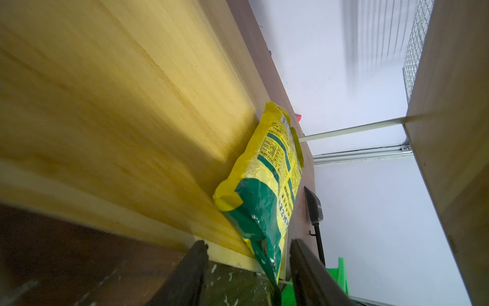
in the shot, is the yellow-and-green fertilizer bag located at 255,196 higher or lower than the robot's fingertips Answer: higher
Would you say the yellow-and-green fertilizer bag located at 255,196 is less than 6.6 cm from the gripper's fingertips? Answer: yep
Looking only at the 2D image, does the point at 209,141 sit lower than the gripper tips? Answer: nope
